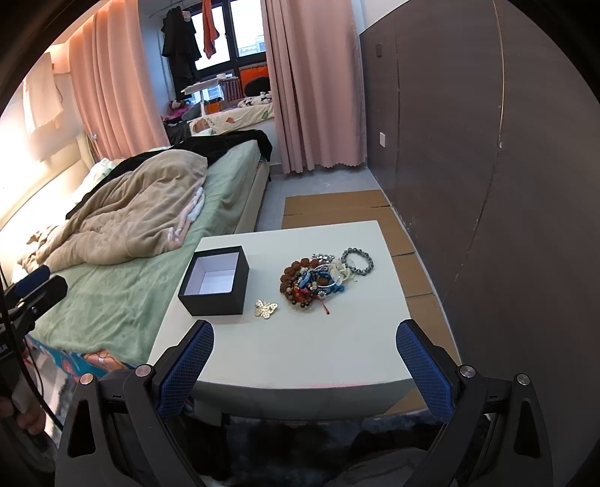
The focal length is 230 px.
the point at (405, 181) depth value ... 1072mm
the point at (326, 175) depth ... 1789mm
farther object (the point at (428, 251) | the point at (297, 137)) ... the point at (297, 137)
